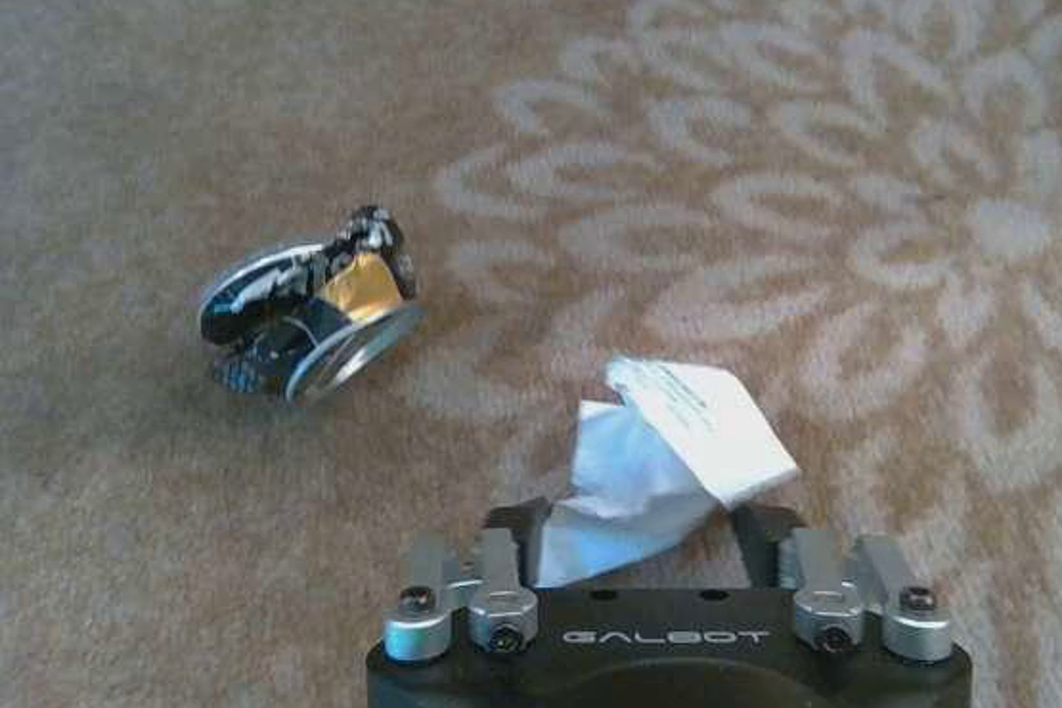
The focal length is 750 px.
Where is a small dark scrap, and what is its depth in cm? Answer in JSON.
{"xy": [309, 310], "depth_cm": 22.1}
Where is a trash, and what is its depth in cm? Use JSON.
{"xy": [661, 450], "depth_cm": 20.7}
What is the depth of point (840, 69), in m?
0.342
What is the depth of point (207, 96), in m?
0.366
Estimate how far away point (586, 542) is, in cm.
20.4
